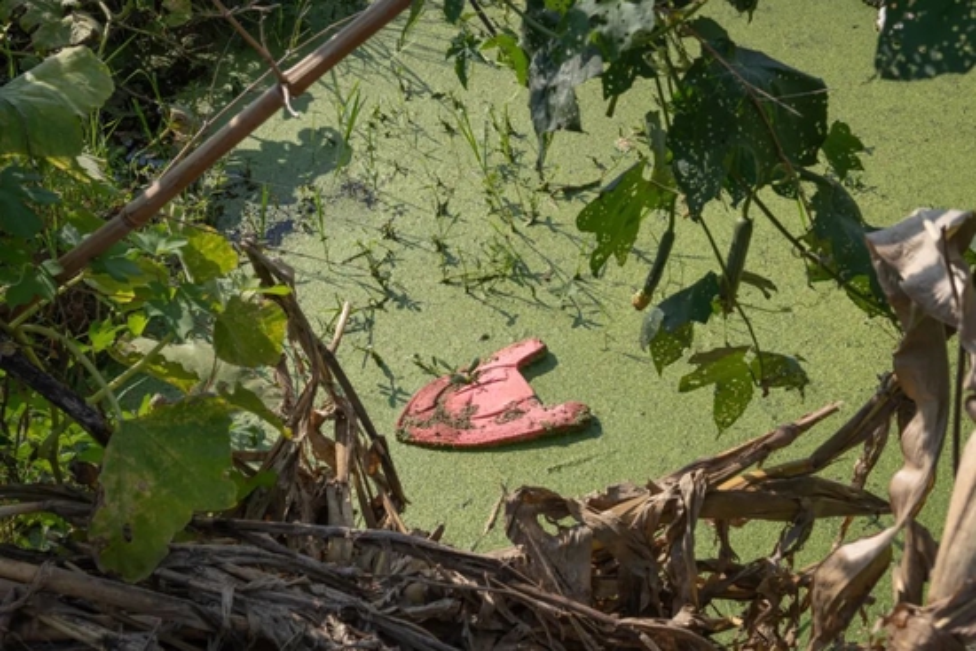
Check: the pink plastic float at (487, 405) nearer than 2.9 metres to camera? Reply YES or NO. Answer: NO
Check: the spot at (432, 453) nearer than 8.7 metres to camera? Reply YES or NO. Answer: YES
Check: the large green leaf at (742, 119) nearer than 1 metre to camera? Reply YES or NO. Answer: NO
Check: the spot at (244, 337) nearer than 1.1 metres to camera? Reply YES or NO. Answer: NO
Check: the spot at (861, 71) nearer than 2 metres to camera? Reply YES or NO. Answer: NO
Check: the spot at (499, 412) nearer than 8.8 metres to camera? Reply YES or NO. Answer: YES
